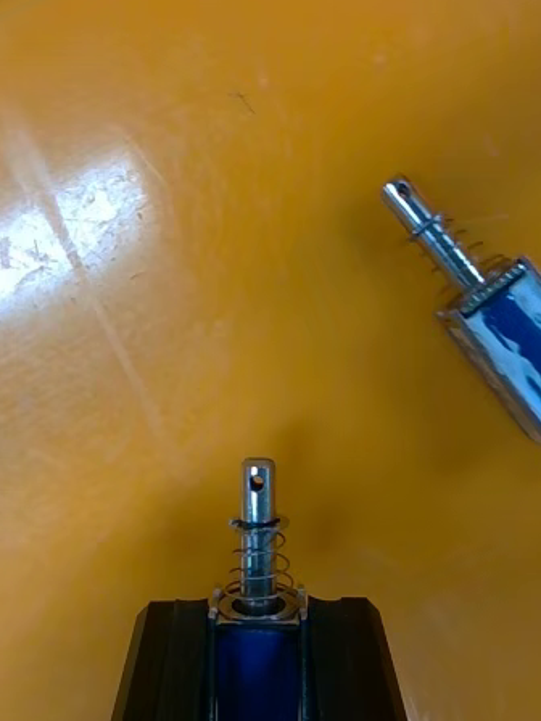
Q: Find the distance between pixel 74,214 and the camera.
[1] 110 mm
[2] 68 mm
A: 1
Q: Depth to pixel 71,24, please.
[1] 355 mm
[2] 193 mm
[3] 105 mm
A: 3
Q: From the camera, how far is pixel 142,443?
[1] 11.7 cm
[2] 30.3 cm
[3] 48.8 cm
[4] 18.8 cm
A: 1
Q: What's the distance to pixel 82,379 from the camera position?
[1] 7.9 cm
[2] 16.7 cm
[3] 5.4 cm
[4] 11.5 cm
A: 4
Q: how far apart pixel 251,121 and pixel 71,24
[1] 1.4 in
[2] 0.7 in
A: 1
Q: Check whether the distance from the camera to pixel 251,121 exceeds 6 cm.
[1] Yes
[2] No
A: 1
